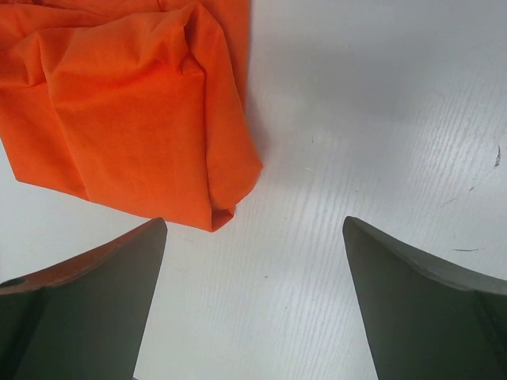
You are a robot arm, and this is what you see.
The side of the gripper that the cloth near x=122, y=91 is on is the left.
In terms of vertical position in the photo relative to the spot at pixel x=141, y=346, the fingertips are further up.
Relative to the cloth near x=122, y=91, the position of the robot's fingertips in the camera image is lower.
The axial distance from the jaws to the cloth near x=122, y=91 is 137 millimetres.
